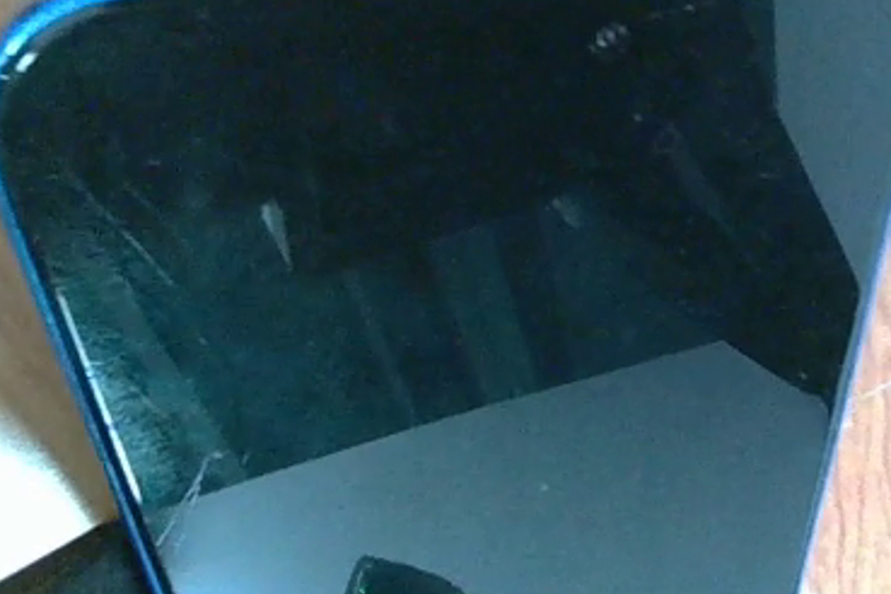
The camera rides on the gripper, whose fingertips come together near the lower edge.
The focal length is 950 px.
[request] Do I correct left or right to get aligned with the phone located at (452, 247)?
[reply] Left.
